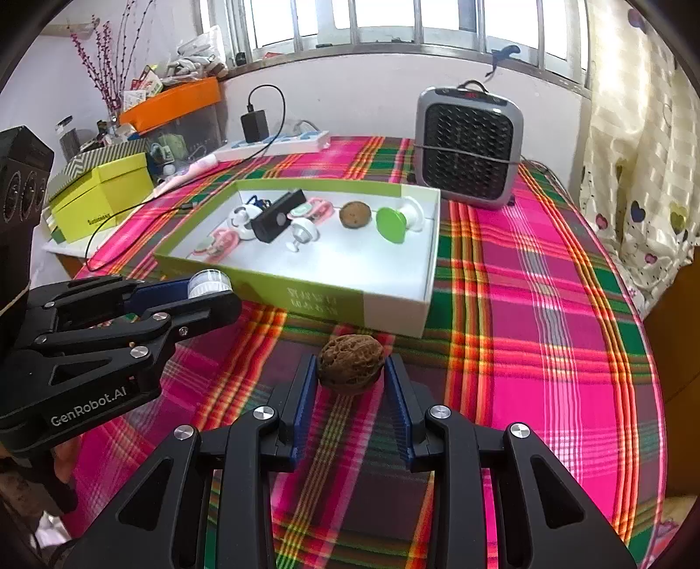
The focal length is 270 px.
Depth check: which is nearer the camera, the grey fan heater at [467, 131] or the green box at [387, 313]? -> The green box.
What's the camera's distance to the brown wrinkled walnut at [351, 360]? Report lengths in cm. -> Roughly 10.7 cm from the viewpoint.
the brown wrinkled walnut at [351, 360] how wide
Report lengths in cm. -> Looks like 2.8 cm.
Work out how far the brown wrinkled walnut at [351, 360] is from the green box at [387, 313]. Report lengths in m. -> Close to 0.056 m.
